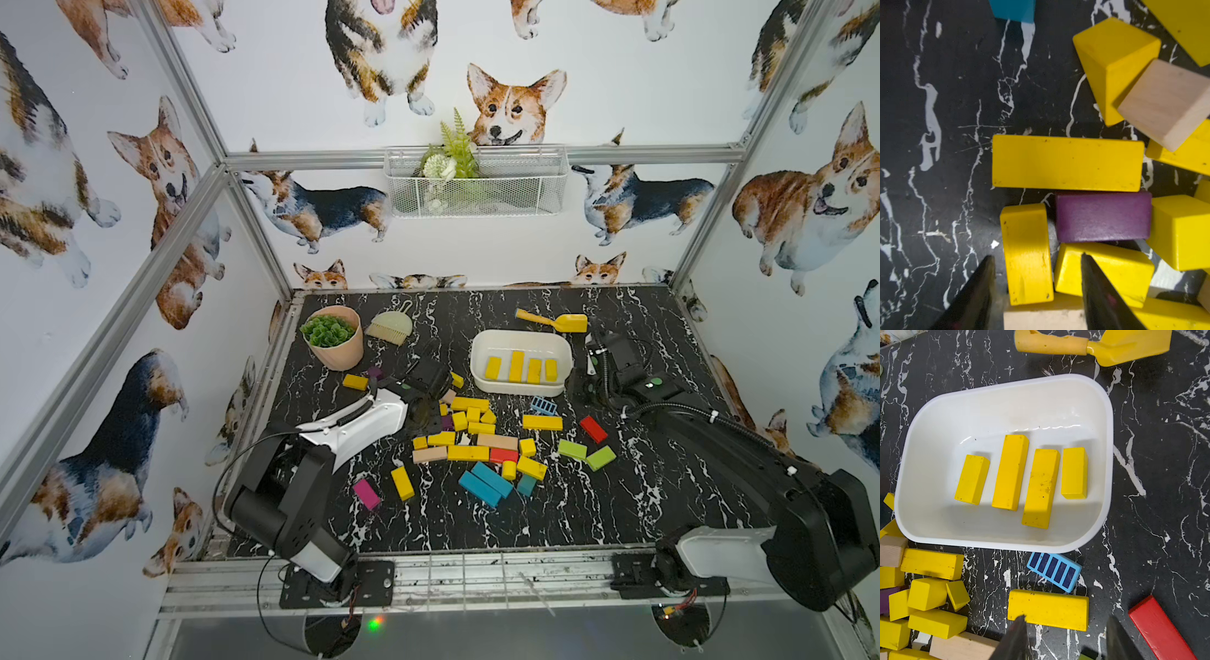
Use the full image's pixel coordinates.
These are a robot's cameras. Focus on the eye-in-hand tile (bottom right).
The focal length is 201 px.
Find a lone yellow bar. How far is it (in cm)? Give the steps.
Location: (1048, 609)
Edges: (1008, 605), (1088, 614)
Size in the image = sqrt((1088 - 1008)**2 + (614 - 605)**2) = 81 px
True size ~ 9.0 cm
Distance from the camera = focal length * true size / size in the image = 201 * 9.0 / 81 = 22.3 cm
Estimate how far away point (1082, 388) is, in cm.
20.1
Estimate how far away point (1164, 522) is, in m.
0.21
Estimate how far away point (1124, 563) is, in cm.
21.9
